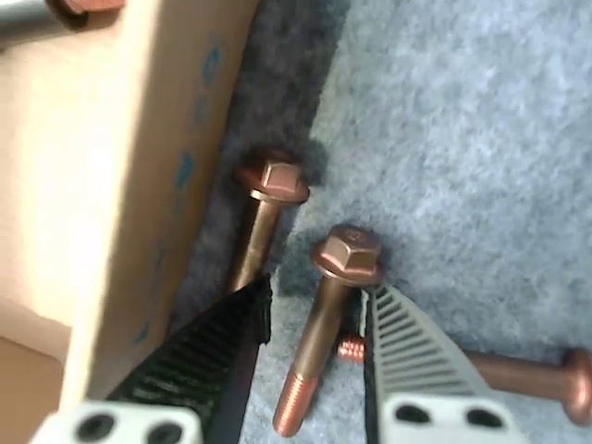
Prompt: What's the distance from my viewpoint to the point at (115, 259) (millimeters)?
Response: 72

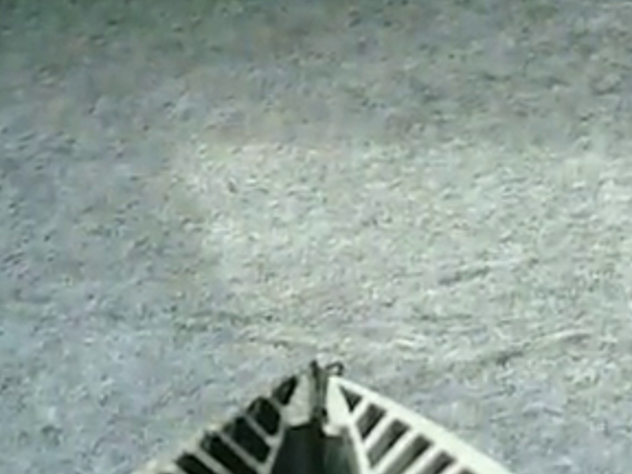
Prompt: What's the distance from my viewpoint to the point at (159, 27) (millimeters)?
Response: 352

